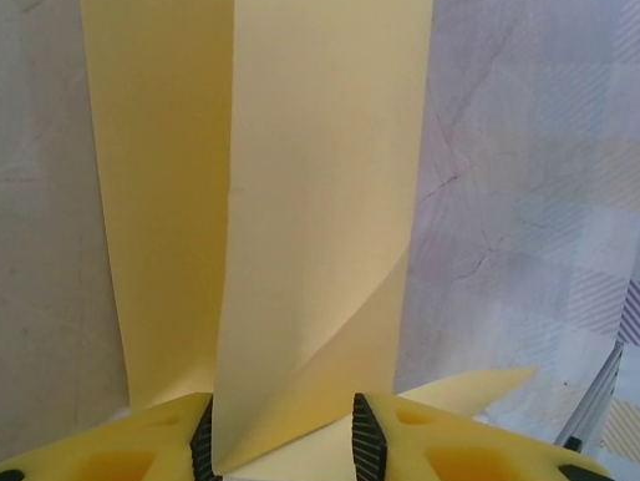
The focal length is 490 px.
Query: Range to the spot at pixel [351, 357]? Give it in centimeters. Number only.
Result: 14.9
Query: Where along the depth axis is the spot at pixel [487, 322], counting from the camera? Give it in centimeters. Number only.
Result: 24.5
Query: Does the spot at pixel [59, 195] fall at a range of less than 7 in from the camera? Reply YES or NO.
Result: YES
